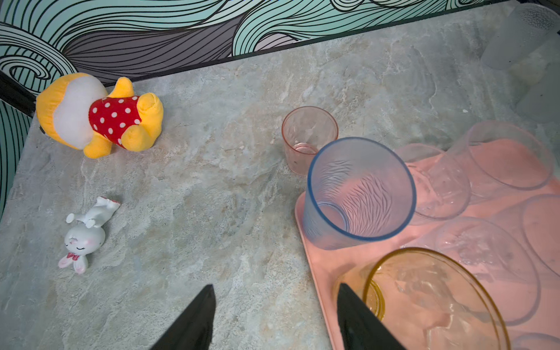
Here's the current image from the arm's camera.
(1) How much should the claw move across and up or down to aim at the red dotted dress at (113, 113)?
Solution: 24.6 cm to the left and 3.7 cm up.
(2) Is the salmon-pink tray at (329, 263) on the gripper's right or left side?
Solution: Right.
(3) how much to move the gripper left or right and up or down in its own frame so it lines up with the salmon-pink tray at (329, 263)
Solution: 7.4 cm to the right and 12.3 cm down.
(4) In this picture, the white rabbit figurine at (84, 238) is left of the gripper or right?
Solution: Left.
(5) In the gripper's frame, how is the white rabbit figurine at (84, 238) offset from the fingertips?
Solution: 25.1 cm to the left, 9.4 cm down and 14.2 cm forward.
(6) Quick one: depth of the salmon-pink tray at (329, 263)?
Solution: Approximately 26.3 cm.
